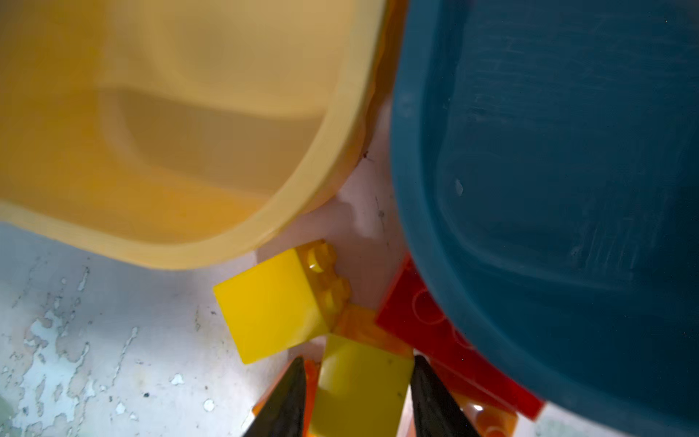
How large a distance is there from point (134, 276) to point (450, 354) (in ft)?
0.57

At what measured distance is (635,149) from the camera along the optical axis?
0.09 meters

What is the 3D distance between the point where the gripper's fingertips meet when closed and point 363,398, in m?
0.01

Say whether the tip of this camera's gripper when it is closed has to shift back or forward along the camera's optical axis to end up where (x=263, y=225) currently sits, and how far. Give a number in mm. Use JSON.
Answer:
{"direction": "back", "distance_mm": 41}

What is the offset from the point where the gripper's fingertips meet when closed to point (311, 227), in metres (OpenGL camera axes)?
(-0.020, 0.050, -0.027)

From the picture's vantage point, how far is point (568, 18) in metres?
0.09

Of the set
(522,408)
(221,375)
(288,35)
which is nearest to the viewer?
(522,408)

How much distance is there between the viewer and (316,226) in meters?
0.12

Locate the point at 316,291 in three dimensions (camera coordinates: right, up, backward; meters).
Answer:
(-0.015, -0.023, -0.093)

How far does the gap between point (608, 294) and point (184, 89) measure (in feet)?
0.68

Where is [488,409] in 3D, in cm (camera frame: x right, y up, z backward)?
(4.9, -6.2, -9.0)

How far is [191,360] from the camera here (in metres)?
0.14

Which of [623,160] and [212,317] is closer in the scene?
[623,160]

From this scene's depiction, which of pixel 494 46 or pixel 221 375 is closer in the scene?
pixel 494 46

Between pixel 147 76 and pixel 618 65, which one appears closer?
pixel 618 65

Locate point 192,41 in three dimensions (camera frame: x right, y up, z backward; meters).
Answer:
(-0.082, 0.087, -0.123)

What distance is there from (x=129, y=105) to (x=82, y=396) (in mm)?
173

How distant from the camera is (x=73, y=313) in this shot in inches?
6.09

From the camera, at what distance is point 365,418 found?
0.09m

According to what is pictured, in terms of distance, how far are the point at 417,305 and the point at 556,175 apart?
0.07 m

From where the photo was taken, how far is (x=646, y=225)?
9.3cm

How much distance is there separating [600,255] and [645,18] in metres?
0.08

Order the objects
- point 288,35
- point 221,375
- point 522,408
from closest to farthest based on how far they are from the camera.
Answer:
point 522,408 < point 288,35 < point 221,375

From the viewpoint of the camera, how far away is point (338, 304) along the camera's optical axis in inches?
3.98

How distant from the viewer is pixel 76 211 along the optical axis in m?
0.07

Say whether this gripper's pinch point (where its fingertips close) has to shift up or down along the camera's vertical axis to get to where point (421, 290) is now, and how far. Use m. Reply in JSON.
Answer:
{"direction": "up", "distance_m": 0.029}

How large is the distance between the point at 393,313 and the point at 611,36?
0.411ft
